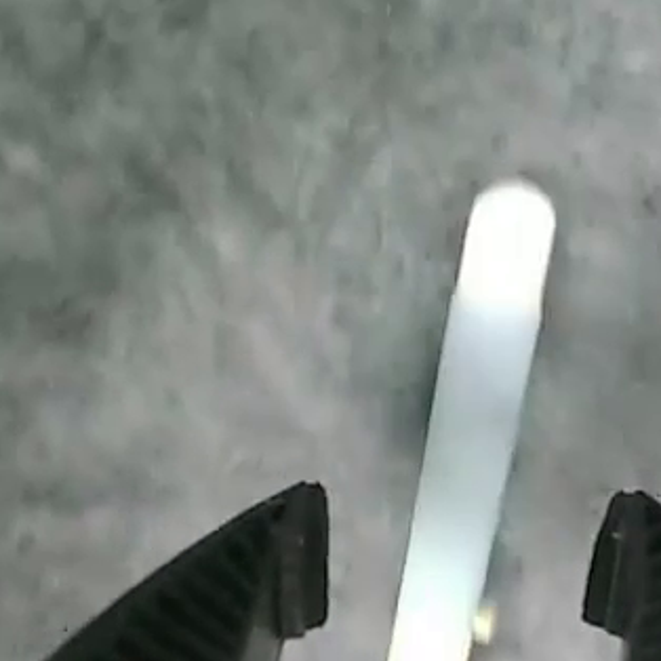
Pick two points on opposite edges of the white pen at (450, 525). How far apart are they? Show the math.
Physical size: about 1.3 cm
Endpoints: (413, 519), (496, 534)
Apparent size = sqrt((496 - 413)^2 + (534 - 519)^2) = 84 px
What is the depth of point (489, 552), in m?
0.14
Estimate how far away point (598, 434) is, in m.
0.14
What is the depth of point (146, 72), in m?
0.12
